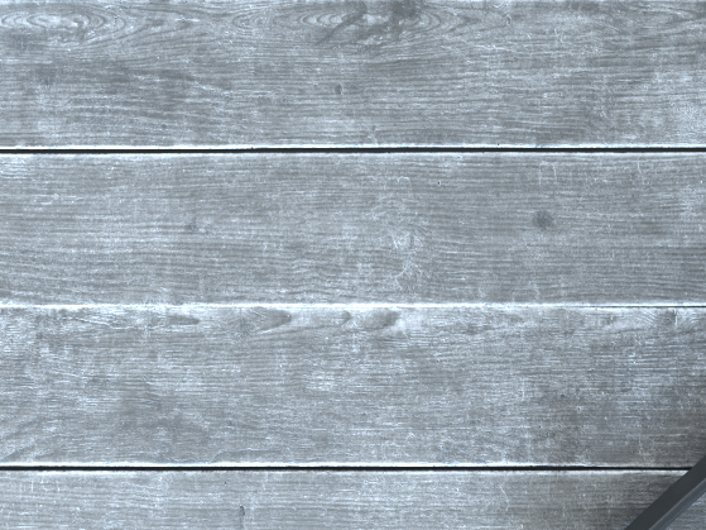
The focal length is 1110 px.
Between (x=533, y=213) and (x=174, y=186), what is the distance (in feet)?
1.31

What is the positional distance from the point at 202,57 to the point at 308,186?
0.62ft

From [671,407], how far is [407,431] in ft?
0.94

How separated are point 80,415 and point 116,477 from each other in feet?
0.25

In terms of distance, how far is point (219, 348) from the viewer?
1.23 metres

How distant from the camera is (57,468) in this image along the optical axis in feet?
4.09

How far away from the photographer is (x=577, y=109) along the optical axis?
4.03 feet

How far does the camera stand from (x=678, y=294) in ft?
4.02

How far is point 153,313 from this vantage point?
1.23 m

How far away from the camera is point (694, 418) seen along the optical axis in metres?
1.23

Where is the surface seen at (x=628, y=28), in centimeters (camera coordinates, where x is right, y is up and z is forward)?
(31, 26, 123)

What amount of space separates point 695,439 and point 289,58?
607 mm

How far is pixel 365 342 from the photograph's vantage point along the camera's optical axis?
1231mm

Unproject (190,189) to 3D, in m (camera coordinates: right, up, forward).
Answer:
(-0.18, 0.08, 1.23)

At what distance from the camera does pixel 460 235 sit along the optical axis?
1.23m

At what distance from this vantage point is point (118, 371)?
48.7 inches

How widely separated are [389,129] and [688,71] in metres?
0.34

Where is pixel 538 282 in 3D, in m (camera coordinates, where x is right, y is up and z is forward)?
(0.20, -0.02, 1.23)
